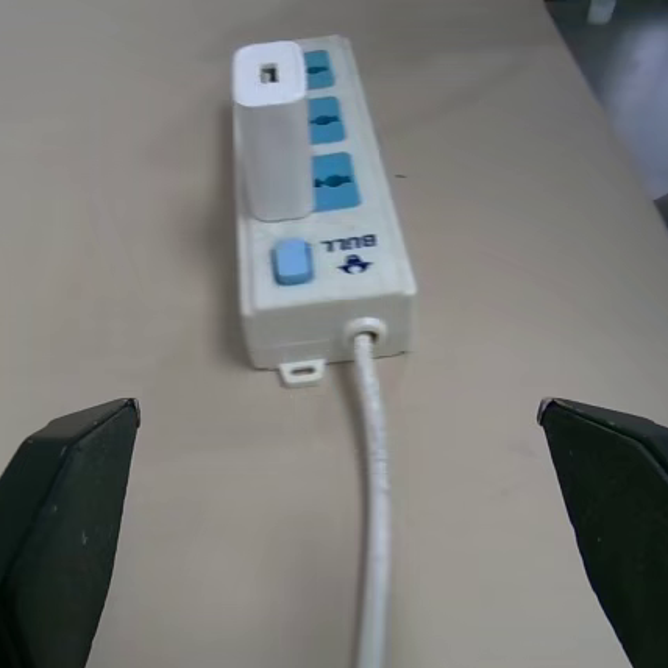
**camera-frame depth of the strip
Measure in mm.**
203 mm or so.

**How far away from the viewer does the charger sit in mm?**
Roughly 194 mm from the viewpoint.

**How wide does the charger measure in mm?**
Something like 24 mm.

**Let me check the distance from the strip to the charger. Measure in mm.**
approx 49 mm

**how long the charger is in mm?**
I make the charger about 58 mm.

